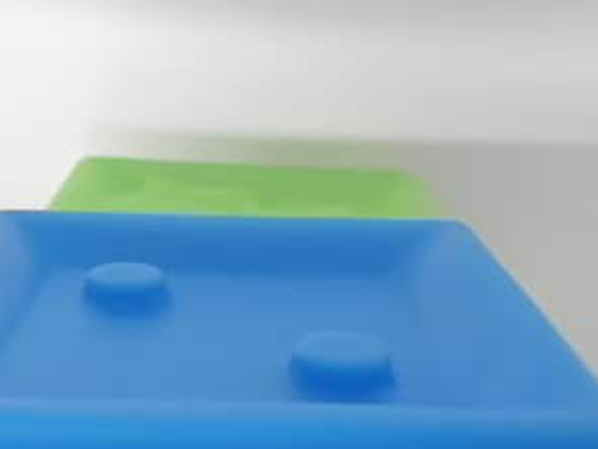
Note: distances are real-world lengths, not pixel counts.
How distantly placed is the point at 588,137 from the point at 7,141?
9.2 cm

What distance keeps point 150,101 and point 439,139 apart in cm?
4.6

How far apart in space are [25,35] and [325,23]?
0.151 feet

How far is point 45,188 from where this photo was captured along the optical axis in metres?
0.164

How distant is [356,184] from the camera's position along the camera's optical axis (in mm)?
160

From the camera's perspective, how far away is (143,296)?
0.290ft

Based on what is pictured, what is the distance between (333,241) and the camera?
10.2 centimetres

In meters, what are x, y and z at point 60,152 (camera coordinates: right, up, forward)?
(-0.038, 0.012, 0.163)

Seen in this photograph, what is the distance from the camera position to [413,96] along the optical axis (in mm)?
163

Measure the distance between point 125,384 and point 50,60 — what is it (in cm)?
9.7

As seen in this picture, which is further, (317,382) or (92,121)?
(92,121)

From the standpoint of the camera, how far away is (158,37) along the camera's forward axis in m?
0.159

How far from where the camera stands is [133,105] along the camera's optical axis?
0.530 feet

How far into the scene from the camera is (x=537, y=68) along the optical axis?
163mm

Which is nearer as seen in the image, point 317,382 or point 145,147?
point 317,382

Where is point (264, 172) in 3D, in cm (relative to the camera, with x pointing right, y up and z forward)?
(-0.5, 0.8, 16.2)

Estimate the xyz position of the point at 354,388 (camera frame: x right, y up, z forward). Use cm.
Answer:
(0.4, -1.2, 7.4)

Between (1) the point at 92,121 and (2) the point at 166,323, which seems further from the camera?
(1) the point at 92,121

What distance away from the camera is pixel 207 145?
0.537 feet

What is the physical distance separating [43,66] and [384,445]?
110 mm

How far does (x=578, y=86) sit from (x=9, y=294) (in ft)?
0.347
